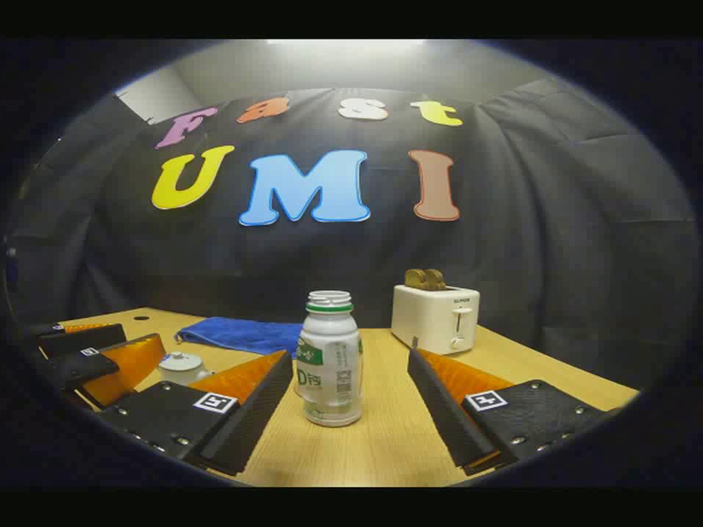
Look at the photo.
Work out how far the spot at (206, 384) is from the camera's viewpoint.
That's 7.4cm.
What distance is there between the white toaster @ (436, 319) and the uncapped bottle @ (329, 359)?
About 25.8cm, straight-line.
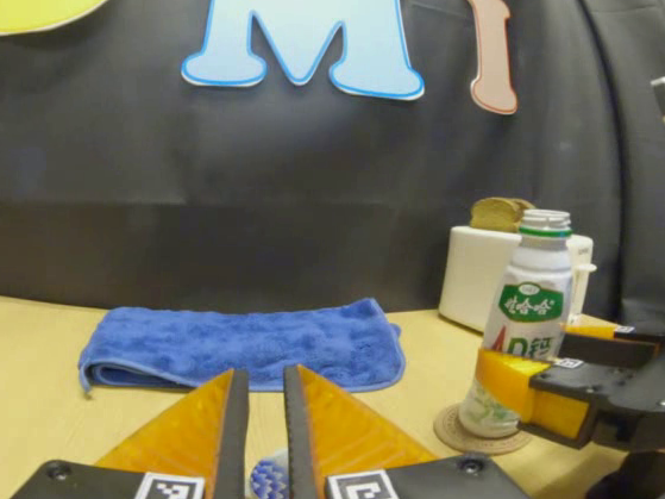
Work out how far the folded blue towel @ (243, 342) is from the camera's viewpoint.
That's 44.1cm.
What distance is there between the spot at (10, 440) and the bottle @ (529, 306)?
About 41.8cm, straight-line.
